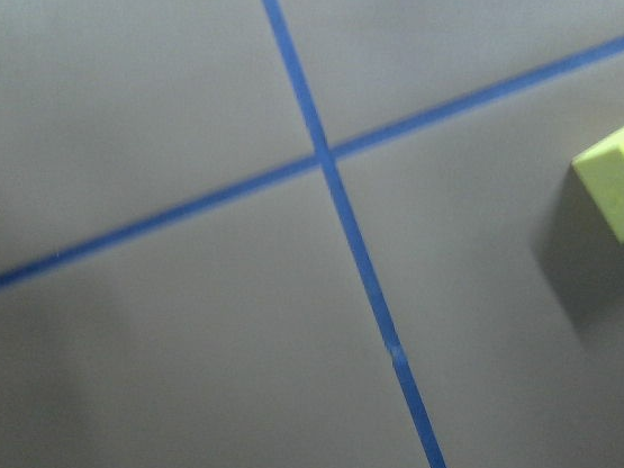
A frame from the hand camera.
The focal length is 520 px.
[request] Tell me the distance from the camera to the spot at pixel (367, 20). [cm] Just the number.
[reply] 33.9
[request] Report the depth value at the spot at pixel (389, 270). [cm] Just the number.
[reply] 33.8
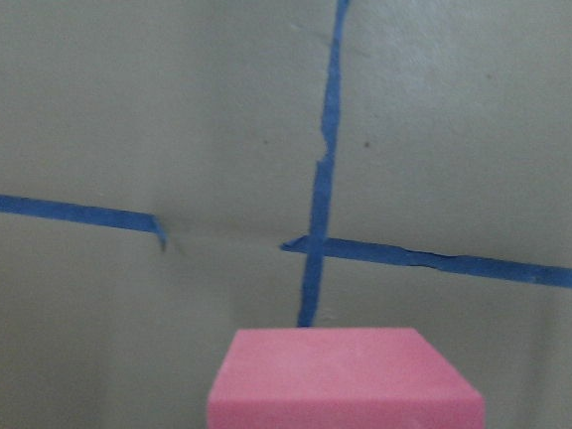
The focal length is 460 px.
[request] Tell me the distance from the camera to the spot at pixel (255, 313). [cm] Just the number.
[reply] 24.6
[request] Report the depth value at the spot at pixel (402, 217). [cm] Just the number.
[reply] 24.3
